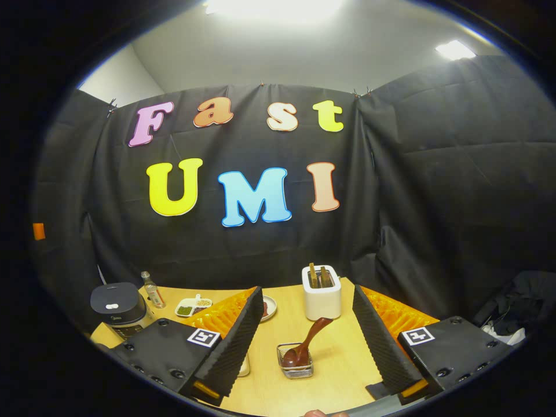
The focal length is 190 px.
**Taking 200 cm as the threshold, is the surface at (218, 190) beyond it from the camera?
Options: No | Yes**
No

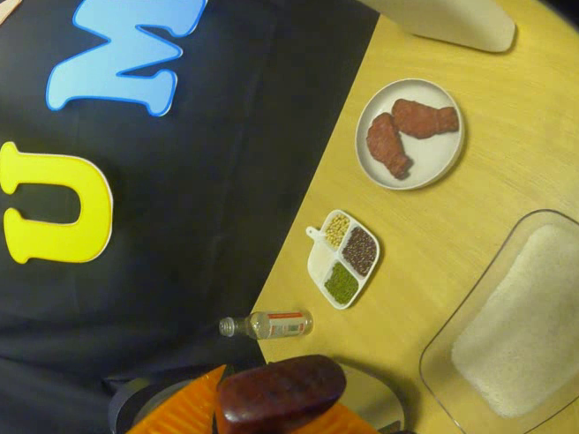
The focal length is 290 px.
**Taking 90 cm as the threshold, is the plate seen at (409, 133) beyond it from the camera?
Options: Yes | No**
No

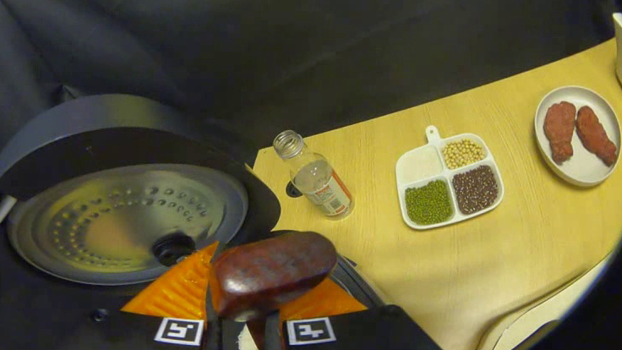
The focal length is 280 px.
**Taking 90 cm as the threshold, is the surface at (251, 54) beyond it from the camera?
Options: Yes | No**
No

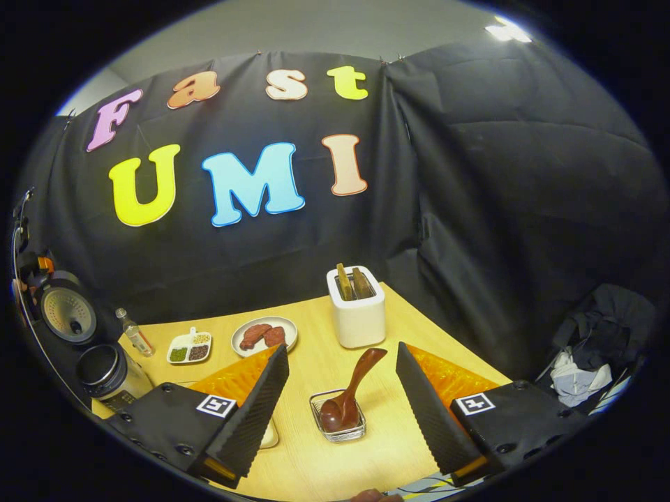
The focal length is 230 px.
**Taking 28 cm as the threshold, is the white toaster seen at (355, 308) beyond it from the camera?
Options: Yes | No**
Yes

